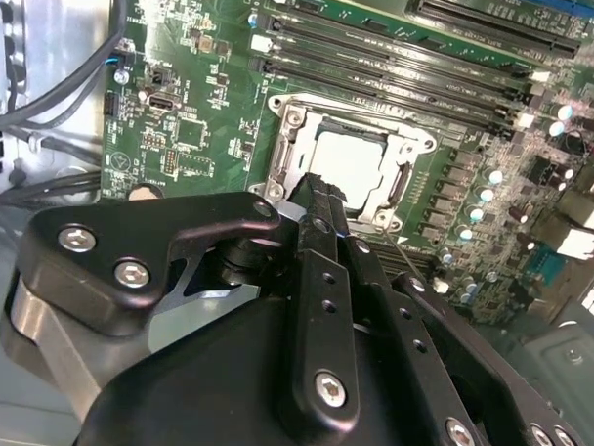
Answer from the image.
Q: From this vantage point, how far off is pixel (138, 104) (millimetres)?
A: roughly 221mm
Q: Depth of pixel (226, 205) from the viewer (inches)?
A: roughly 4in
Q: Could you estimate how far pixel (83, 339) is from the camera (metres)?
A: roughly 0.06m
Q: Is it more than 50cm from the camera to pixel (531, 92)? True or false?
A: false
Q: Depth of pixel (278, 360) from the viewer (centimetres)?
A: roughly 7cm
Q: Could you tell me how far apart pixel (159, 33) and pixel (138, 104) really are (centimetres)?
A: roughly 4cm
